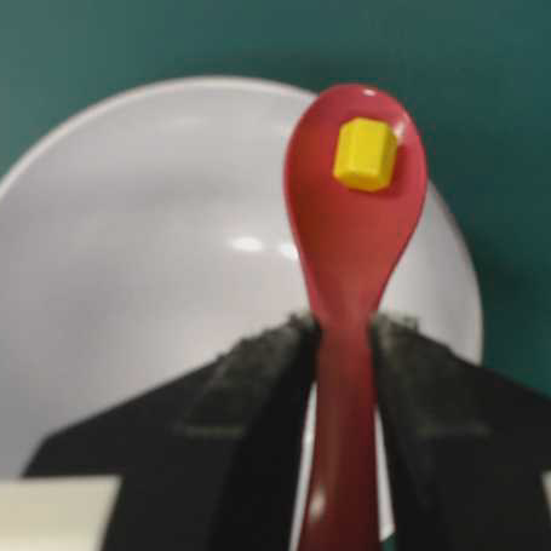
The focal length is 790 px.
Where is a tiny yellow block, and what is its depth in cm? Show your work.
Position in the image: (365, 158)
Edge pixels: (360, 190), (371, 120)
Size in the image = sqrt((371 - 360)**2 + (190 - 120)**2) = 71 px
Physical size ~ 1.5 cm
Depth = focal length * physical size / size in the image = 790 * 1.5 / 71 = 16.7 cm
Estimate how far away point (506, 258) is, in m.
0.301
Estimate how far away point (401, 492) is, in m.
0.110
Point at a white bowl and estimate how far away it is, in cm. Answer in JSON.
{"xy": [133, 248], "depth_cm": 26.6}
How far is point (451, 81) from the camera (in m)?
0.316
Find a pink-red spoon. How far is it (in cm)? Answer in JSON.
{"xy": [351, 233], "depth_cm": 17.1}
